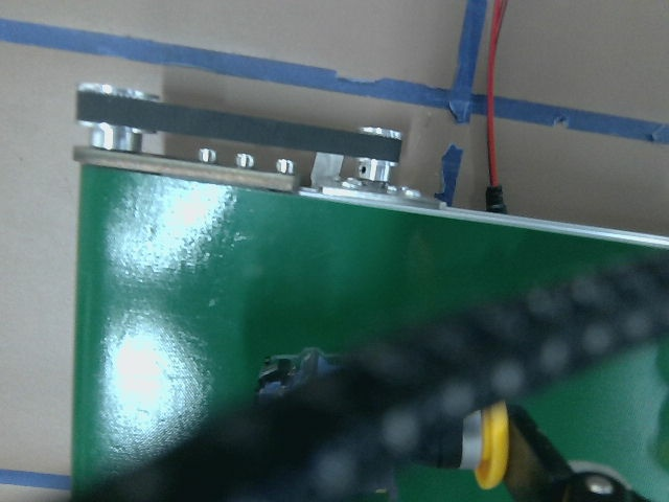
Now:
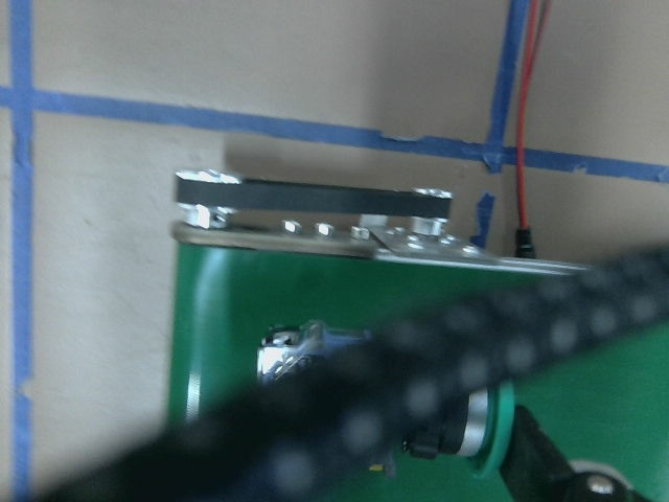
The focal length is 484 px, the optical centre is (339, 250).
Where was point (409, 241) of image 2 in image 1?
[345, 181]
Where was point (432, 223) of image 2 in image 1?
[380, 167]
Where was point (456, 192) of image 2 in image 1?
[418, 142]
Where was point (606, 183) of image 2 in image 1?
[591, 140]
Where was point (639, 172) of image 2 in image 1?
[628, 128]
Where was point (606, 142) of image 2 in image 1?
[591, 93]
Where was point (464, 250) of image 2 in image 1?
[406, 193]
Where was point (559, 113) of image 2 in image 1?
[537, 58]
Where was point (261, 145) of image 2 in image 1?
[203, 82]
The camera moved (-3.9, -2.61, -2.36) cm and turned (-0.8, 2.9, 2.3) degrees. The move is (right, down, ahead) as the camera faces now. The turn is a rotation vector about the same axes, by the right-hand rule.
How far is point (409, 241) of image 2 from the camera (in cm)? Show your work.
Match in image 1: (345, 181)
Lens distortion: small
Corrected for the turn = (345, 181) rotated by (0.8, -2.9, -2.3) degrees = (318, 174)
Parallax in x = 318 - 409 = -91 px
Pixels from centre = 318 - 339 = -21 px
Depth = (focal length * move right - pixels from centre * move ahead) / parallax = (484 * (-3.9) - (-21) * (-2.36)) / (-91) = (-1887.6 - 49.56) / (-91) = -1937.16 / (-91) = 21.3 cm
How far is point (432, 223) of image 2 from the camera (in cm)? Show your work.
Match in image 1: (380, 167)
Lens distortion: small
Corrected for the turn = (380, 167) rotated by (0.8, -2.9, -2.3) degrees = (352, 159)
Parallax in x = 352 - 432 = -80 px
Pixels from centre = 352 - 339 = 13 px
Depth = (focal length * move right - pixels from centre * move ahead) / parallax = (484 * (-3.9) - 13 * (-2.36)) / (-80) = (-1887.6 - (-30.68)) / (-80) = -1856.92 / (-80) = 23.2 cm
